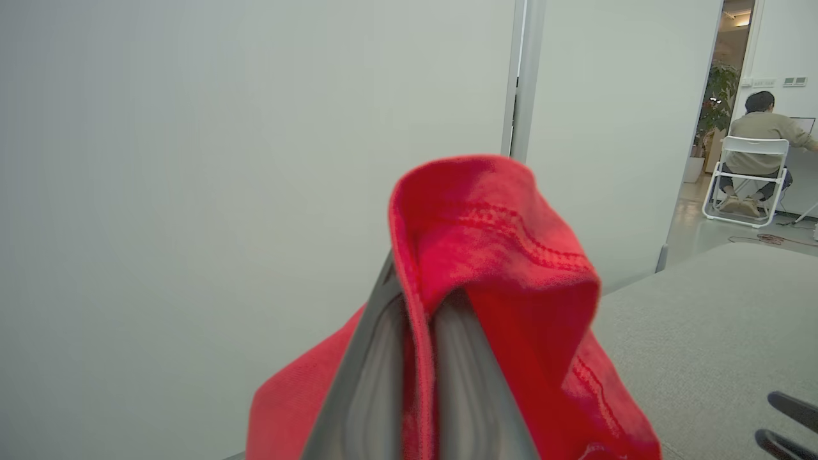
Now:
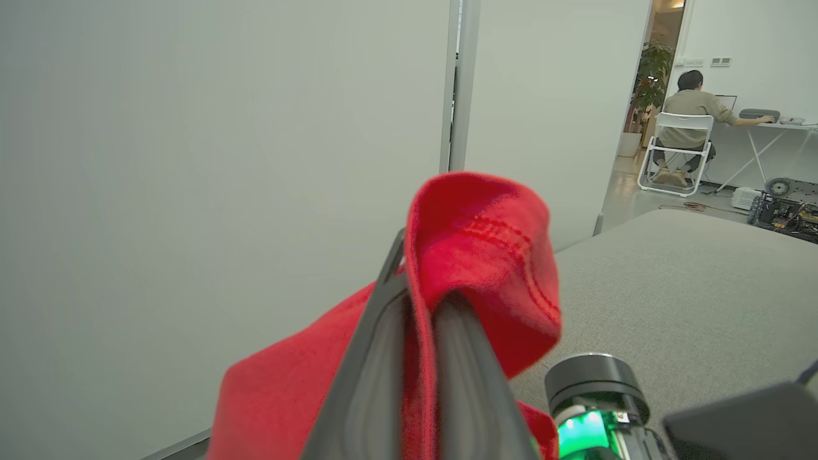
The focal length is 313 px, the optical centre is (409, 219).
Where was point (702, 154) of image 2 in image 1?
[776, 182]
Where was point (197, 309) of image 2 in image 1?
[260, 325]
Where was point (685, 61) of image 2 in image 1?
[753, 81]
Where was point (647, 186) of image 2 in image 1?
[713, 215]
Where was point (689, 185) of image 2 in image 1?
[762, 215]
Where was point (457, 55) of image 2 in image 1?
[518, 80]
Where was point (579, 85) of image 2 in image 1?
[642, 109]
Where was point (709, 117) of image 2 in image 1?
[784, 141]
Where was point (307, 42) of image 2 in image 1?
[375, 75]
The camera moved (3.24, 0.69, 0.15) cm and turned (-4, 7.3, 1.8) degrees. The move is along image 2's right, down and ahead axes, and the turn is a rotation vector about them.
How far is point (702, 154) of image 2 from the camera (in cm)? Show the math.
Match in image 1: (776, 182)
Lens distortion: too large to triangulate
Depth ≈ 261.0 cm
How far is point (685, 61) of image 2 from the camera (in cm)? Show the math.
Match in image 1: (753, 81)
Lens distortion: too large to triangulate
Depth ≈ 295.5 cm
